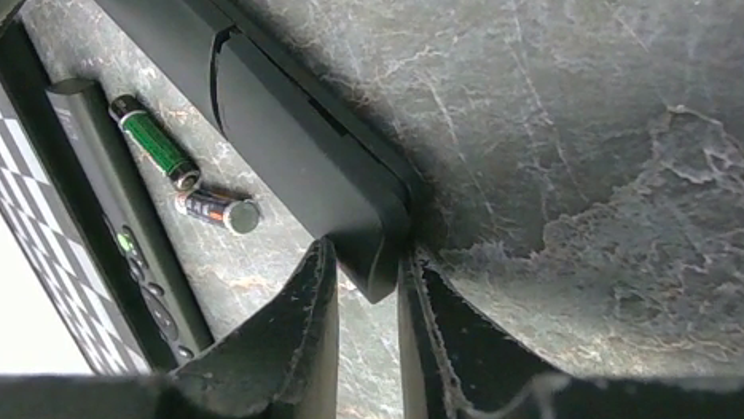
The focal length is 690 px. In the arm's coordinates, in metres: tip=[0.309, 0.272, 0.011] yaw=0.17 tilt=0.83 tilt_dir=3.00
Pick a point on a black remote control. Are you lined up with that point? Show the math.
Black remote control: at (80, 104)
Spot straight below the gripper: (371, 251)
Offset right in the picture ≈ -0.165 m
Offset up in the picture ≈ -0.037 m (as if seen from straight overhead; perspective puts the point's pixel above the landing spot)
Picture right, in the arm's axes = (cos(yaw), sin(yaw)) = (cos(0.17), sin(0.17)) = (0.986, 0.169)
Picture up, in the arm's axes = (-sin(yaw), cos(yaw)) = (-0.169, 0.986)
Move = offset right × picture right + offset up × picture up = -0.165 × (0.986, 0.169) + (-0.037) × (-0.169, 0.986) = (-0.156, -0.064) m
New position = tip + move = (0.309, 0.272) + (-0.156, -0.064) = (0.153, 0.208) m
Distance to move = √((-0.156)² + (-0.064)²) = 0.169 m
Lined up (within 0.02 m)? 0.169 ≥ 0.02, so no
